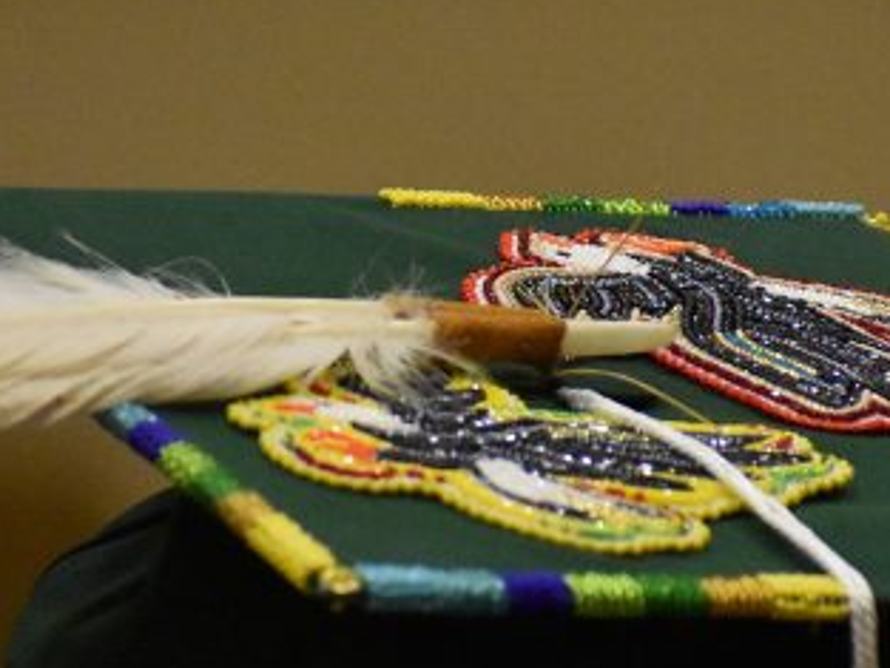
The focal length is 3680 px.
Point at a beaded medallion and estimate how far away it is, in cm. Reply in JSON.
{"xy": [530, 461], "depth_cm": 71.8}
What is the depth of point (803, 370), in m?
0.801
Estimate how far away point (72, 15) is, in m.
1.083
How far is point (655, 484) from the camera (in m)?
0.718
